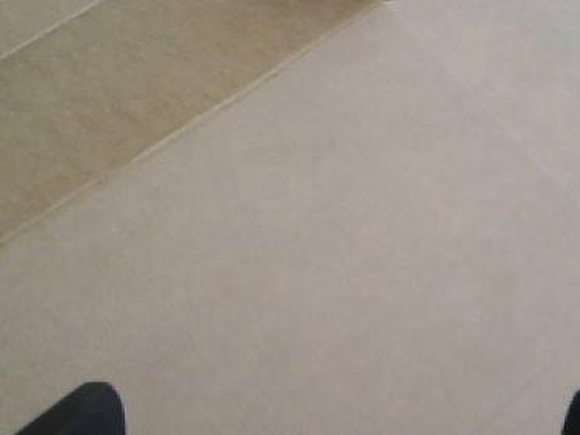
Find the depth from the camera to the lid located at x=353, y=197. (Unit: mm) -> 366 millimeters.
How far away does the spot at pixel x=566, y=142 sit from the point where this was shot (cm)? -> 38.1 centimeters.
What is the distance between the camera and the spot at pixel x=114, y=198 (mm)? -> 364 millimeters.
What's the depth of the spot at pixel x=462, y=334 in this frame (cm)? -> 33.8 centimeters.
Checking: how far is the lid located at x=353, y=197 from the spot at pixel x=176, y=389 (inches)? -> 4.7 inches.
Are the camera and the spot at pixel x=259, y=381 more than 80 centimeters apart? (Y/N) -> N.
